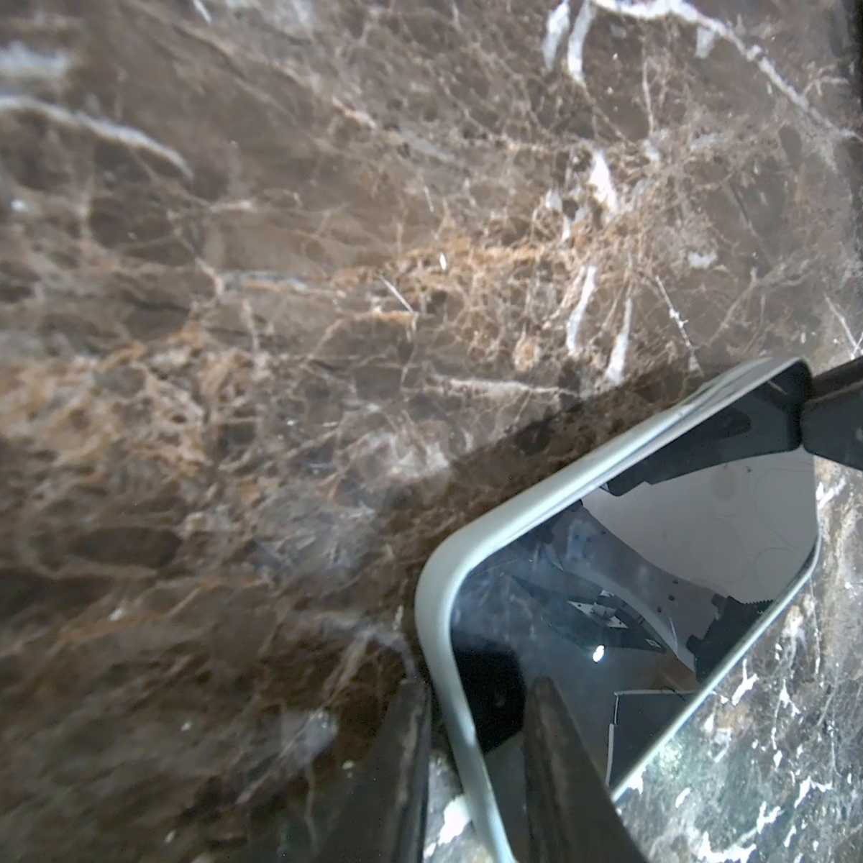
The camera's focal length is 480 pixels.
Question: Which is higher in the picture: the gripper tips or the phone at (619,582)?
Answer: the phone at (619,582)

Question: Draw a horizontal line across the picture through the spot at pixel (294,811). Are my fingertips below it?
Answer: no

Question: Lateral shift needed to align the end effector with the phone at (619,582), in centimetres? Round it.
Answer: right by 3

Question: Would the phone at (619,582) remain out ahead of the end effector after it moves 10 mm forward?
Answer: yes

